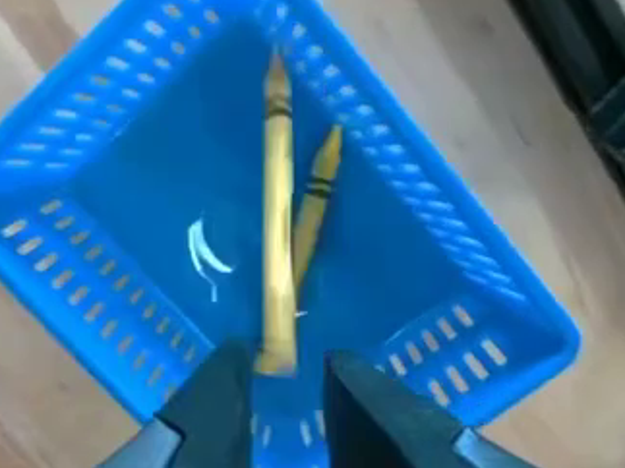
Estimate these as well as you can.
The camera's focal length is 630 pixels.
(1) Give me the fingertip distance to the yellow crayon @ (275, 205). No need to be exact.
Solution: Approximately 10 cm
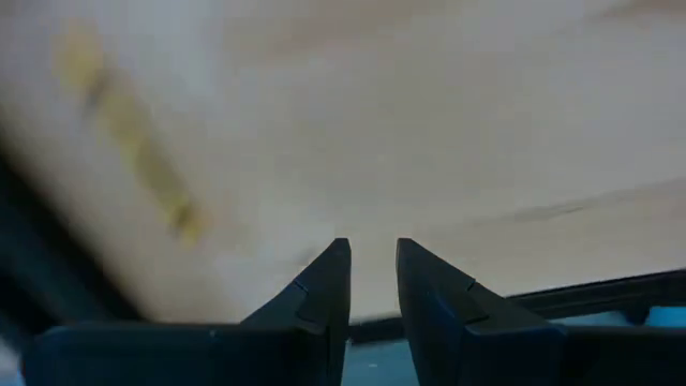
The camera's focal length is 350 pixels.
(2) Give me the fingertip distance to the blurred yellow crayon @ (130, 140). No need to be exact.
Solution: Approximately 12 cm
